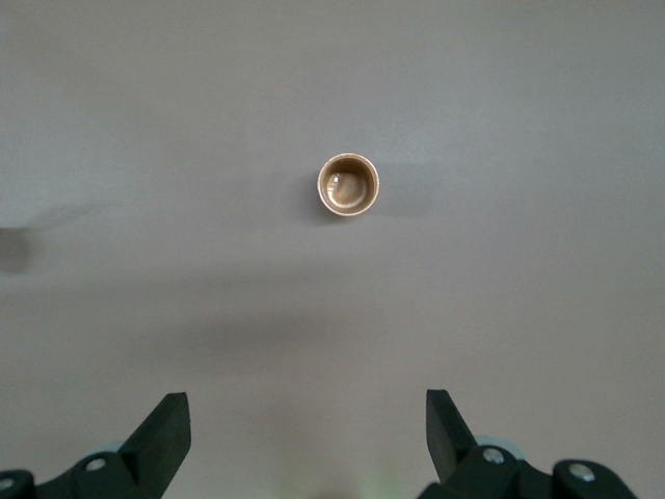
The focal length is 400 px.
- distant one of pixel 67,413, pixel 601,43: pixel 67,413
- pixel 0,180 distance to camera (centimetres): 65.8
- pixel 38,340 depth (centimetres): 69.4
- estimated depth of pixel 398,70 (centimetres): 62.3
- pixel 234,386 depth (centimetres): 69.6
